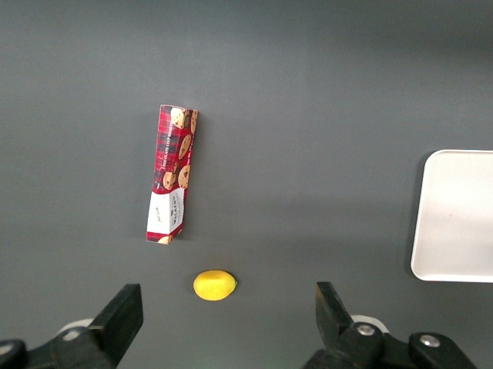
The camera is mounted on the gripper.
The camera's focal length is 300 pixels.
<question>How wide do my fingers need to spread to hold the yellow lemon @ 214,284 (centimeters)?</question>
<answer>Looks like 5.7 cm.</answer>
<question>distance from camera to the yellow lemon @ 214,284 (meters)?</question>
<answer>It's about 0.560 m away.</answer>
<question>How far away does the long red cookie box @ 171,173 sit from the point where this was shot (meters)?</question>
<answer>About 0.487 m from the camera.</answer>
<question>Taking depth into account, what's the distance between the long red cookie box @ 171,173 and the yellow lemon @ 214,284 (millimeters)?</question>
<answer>Close to 227 mm.</answer>
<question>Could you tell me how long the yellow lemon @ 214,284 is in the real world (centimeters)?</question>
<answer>About 8.4 cm, I think.</answer>
